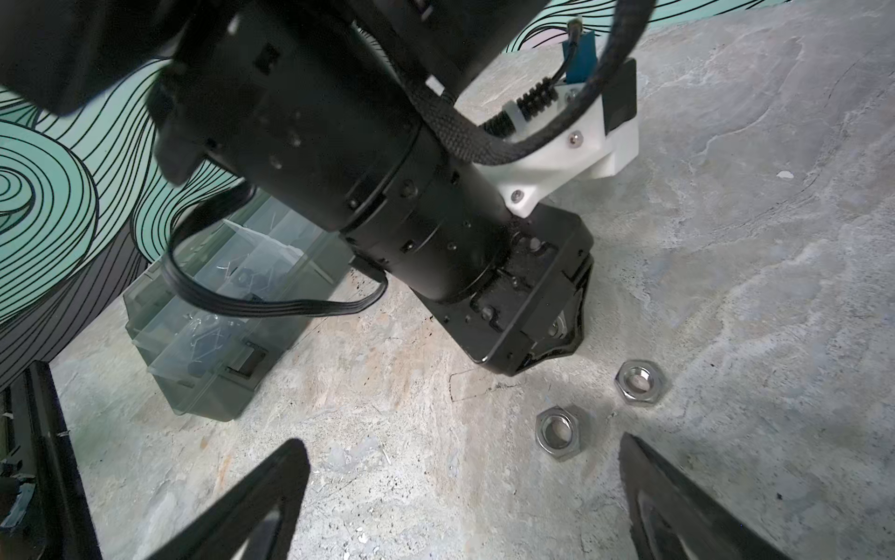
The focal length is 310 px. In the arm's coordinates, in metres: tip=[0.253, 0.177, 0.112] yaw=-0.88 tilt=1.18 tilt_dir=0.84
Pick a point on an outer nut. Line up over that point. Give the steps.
Outer nut: pixel (557, 432)
Spot straight below the gripper: (522, 498)
Offset right in the picture ≈ 0.026 m
Offset up in the picture ≈ 0.029 m
Picture right, in the arm's axes = (cos(yaw), sin(yaw)) = (cos(-0.88), sin(-0.88)) = (0.637, -0.771)
Picture up, in the arm's axes = (-sin(yaw), cos(yaw)) = (0.771, 0.637)
Move = offset right × picture right + offset up × picture up = 0.026 × (0.637, -0.771) + 0.029 × (0.771, 0.637) = (0.039, -0.002) m
Target = tip + move = (0.253, 0.177) + (0.039, -0.002) = (0.292, 0.175) m
Distance to move = √(0.039² + (-0.002)²) = 0.039 m
Lined up to begin with (within 0.02 m)? 0.039 ≥ 0.02, so no
